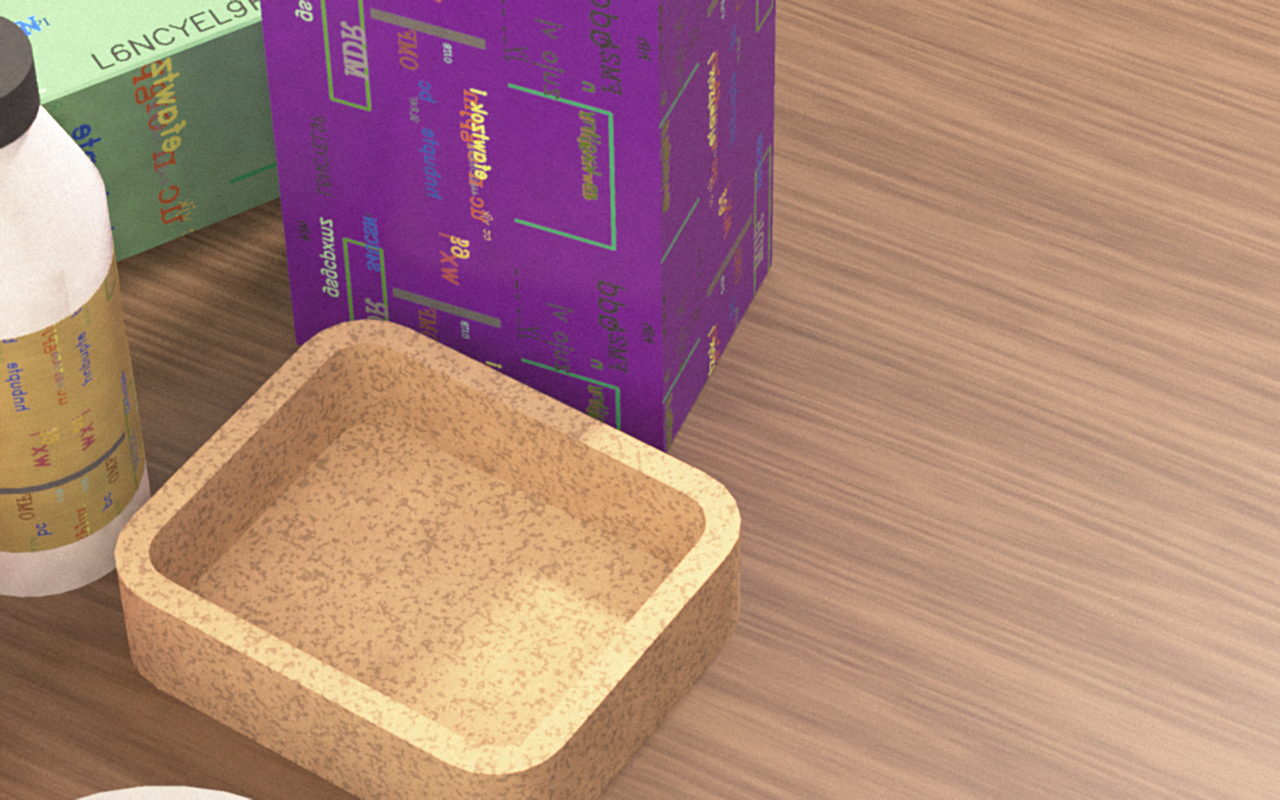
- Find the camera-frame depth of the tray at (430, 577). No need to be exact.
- Approximately 92 cm.
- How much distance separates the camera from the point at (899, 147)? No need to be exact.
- Approximately 102 cm.
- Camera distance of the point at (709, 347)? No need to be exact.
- Approximately 96 cm.
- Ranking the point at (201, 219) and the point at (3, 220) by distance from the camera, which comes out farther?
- The point at (201, 219).
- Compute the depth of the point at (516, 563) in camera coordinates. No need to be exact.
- Approximately 93 cm.
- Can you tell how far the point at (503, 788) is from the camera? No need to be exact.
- Approximately 86 cm.
